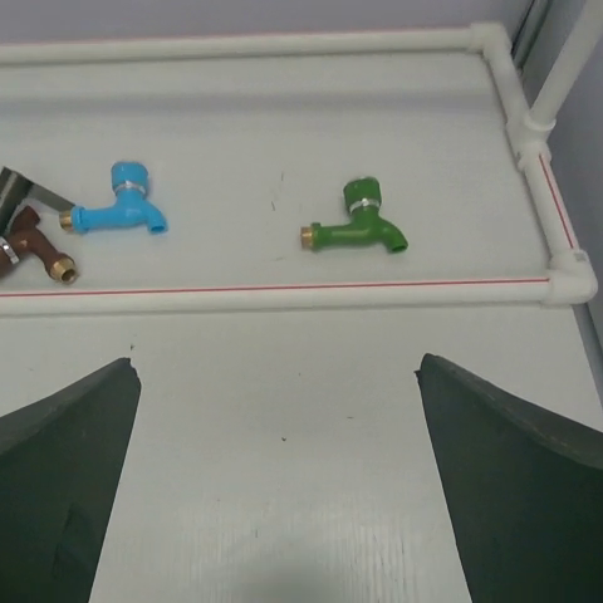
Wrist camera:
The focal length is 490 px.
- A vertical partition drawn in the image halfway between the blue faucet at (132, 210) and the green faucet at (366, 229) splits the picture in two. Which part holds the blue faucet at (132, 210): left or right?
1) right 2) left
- 2)
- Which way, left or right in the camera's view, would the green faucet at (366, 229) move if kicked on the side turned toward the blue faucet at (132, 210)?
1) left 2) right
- 2)
